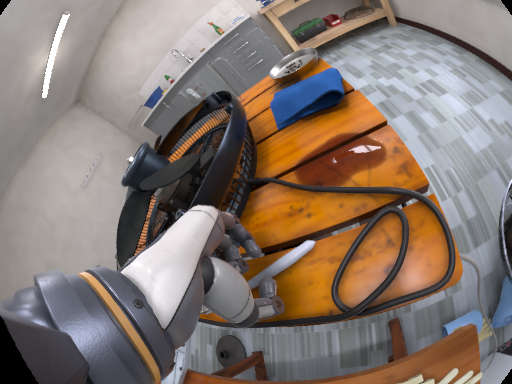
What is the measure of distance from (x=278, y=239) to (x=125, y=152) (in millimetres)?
3823

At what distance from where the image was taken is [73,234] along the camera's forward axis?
5.645 ft

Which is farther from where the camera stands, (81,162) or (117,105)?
(117,105)

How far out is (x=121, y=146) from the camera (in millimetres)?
2902

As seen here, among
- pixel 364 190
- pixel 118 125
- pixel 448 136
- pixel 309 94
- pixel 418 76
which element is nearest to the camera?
pixel 364 190

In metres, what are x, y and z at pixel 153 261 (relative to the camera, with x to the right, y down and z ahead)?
(-0.045, 0.030, 0.069)

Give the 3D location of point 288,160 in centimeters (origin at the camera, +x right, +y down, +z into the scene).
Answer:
(4.5, -4.4, 25.6)

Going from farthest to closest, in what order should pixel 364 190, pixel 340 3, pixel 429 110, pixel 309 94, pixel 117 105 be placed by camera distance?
pixel 117 105 → pixel 340 3 → pixel 429 110 → pixel 309 94 → pixel 364 190

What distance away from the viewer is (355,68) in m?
1.295

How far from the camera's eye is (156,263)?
69mm

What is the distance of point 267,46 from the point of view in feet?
5.340

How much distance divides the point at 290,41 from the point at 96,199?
347.3 centimetres

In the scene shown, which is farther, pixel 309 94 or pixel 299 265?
pixel 309 94

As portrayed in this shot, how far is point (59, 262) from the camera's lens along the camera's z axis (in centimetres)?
138.4

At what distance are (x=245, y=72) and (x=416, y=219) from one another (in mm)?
2288

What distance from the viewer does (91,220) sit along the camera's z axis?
2.045 meters

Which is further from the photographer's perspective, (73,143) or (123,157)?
(123,157)

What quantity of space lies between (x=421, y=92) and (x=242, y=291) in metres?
1.502

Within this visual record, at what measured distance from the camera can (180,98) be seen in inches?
82.62

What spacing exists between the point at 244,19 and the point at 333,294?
2208 millimetres

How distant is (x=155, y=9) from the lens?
1.382m

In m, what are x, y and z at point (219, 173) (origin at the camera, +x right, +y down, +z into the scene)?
(-0.040, -0.020, 0.202)

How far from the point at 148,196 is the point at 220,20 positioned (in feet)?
8.717
